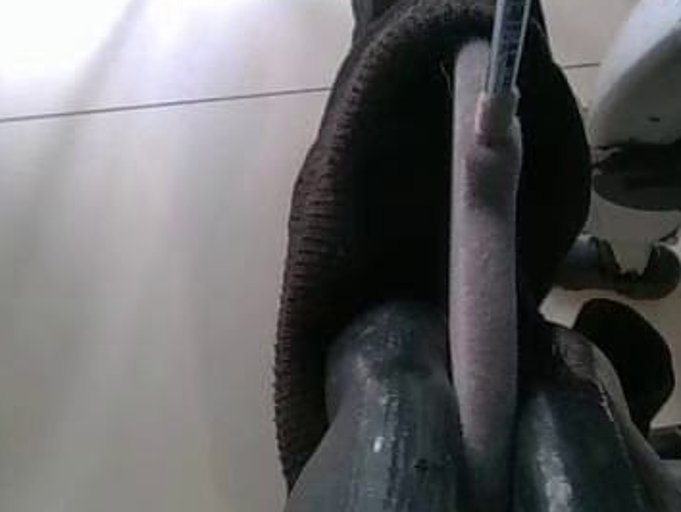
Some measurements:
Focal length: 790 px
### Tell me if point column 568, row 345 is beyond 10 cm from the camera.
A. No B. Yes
A. No

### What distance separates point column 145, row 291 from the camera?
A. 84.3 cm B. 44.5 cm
A. 84.3 cm

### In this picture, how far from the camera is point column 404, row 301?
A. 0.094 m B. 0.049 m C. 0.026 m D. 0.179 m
A. 0.094 m

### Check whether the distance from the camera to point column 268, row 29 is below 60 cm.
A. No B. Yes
A. No

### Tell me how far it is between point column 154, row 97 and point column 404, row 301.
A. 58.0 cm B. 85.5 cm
B. 85.5 cm

